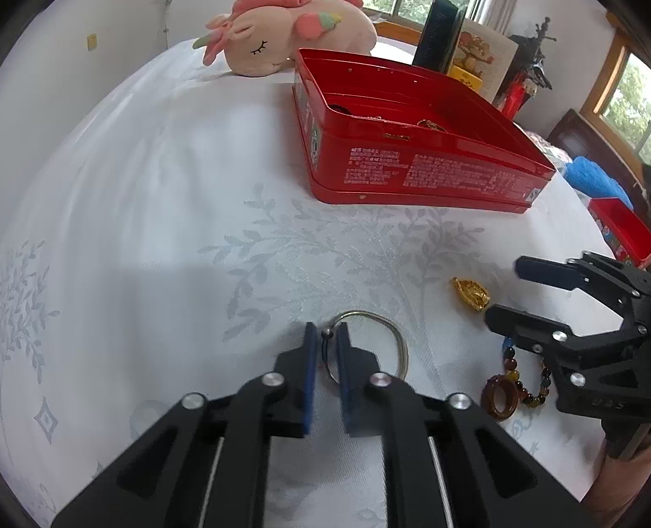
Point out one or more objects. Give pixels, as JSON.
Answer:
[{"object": "brown ring", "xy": [499, 396]}, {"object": "pink plush toy", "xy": [291, 27]}, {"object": "silver bangle", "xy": [392, 326]}]

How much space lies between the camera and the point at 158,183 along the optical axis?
0.561 ft

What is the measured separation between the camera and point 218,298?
130mm

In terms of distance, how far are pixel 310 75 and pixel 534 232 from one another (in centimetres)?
26.7

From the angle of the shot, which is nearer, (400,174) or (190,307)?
(190,307)

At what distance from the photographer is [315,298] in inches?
5.44

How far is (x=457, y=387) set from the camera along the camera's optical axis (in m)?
0.119

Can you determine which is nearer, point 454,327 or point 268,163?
point 454,327

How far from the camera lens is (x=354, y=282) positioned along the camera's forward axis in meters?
0.147

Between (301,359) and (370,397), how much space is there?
3.1cm

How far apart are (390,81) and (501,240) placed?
26.7 cm

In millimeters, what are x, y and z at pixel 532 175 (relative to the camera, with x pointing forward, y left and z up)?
(172, -193, 84)

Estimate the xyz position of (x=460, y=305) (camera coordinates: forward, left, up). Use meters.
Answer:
(0.148, -0.087, -0.027)

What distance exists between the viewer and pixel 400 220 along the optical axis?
7.07 inches

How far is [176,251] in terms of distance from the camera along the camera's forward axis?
14.1 cm

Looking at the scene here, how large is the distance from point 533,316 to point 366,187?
0.132m

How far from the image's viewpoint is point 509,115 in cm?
159.6

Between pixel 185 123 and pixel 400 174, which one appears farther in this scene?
pixel 185 123
